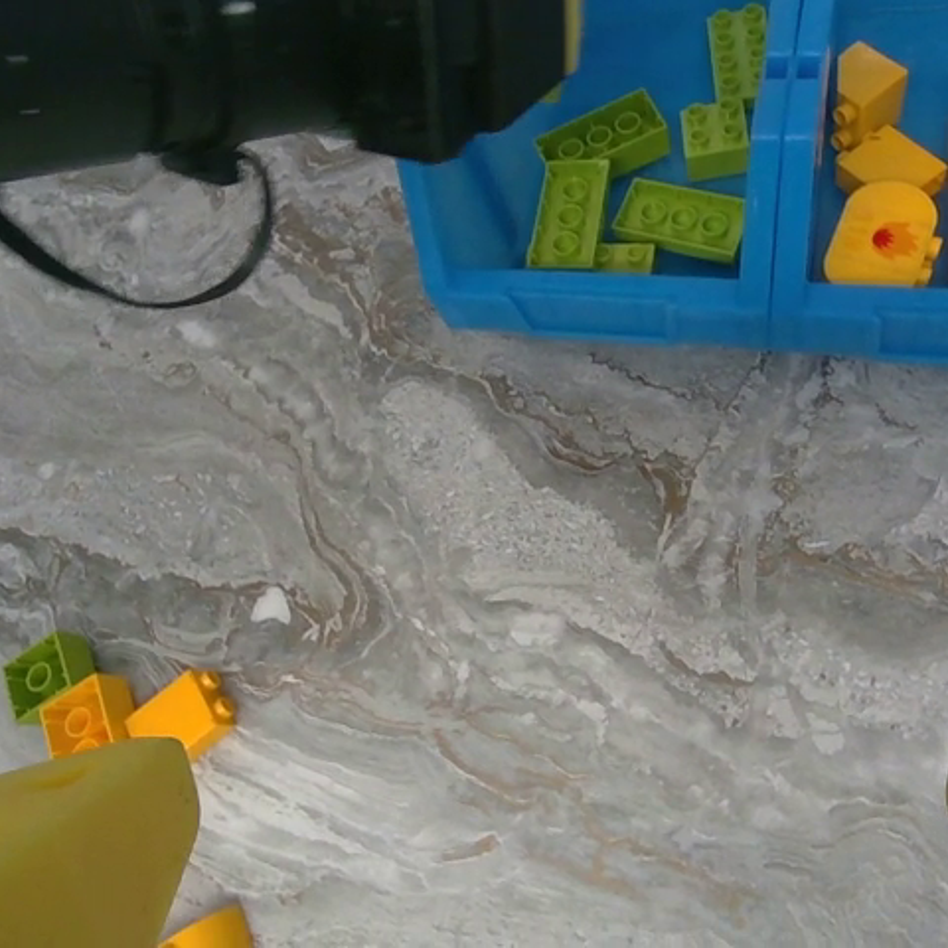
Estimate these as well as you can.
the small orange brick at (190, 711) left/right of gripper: left
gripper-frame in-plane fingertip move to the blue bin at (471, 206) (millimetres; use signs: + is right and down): -43, -32
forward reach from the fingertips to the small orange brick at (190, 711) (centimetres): 20
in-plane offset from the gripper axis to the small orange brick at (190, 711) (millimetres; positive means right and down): -168, 172
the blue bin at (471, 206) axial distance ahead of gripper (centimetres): 31
